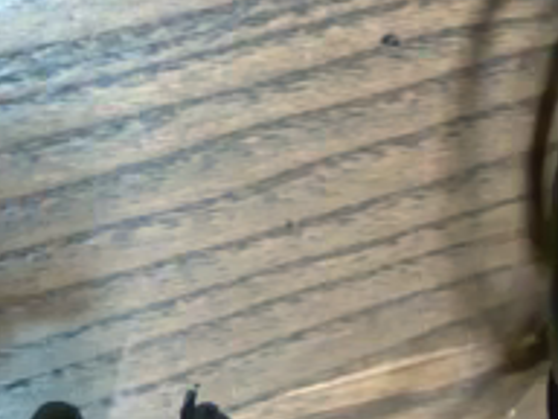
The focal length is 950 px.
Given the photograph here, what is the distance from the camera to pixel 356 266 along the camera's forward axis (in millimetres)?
131

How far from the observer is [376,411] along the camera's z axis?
0.143 meters

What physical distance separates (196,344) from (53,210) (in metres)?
0.028

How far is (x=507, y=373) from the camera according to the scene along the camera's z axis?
0.516 feet

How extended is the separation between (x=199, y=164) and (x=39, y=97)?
22 mm

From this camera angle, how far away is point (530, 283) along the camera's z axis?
153mm

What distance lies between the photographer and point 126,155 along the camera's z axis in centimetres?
10.5

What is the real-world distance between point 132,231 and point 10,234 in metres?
0.015

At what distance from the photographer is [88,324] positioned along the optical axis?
0.109 metres

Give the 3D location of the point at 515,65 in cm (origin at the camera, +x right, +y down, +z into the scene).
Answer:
(3.2, -2.0, 13.5)

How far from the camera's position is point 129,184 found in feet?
0.348

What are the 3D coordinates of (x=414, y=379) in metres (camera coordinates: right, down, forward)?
(0.019, 0.024, 0.145)

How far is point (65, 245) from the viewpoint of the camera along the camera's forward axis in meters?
0.104

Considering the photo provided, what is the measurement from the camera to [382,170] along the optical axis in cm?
12.7

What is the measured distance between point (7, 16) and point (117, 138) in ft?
0.063

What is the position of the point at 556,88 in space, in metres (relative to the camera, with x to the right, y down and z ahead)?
(0.039, -0.018, 0.141)
